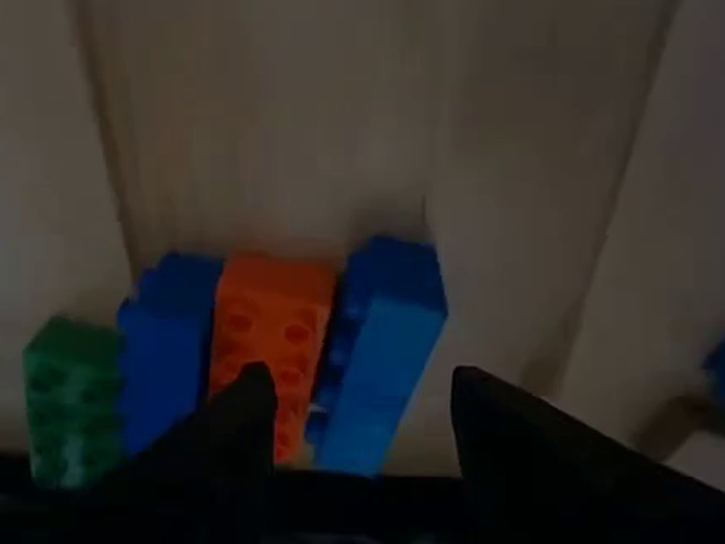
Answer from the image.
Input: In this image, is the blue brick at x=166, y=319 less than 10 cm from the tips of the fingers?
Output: yes
